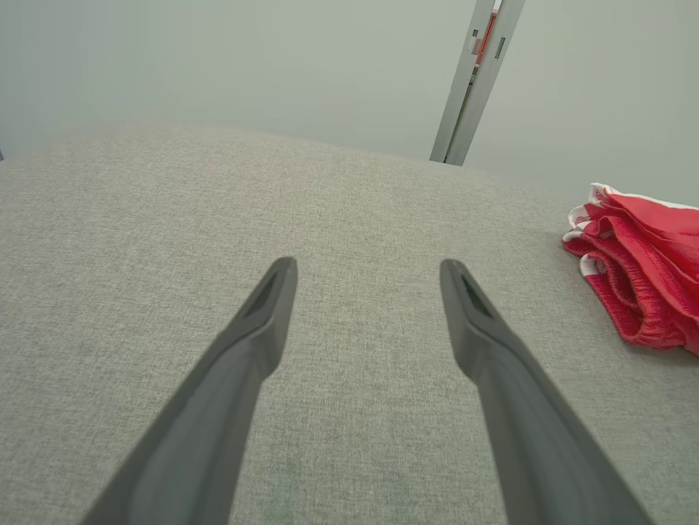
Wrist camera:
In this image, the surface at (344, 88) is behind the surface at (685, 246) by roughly 0.45 m.
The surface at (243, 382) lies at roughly 0.07 m from the camera.
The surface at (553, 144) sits 0.72 m from the camera.
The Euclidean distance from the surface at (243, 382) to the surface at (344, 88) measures 0.71 m.
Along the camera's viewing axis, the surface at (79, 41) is 0.65 m out.
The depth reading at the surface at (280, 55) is 0.65 m.
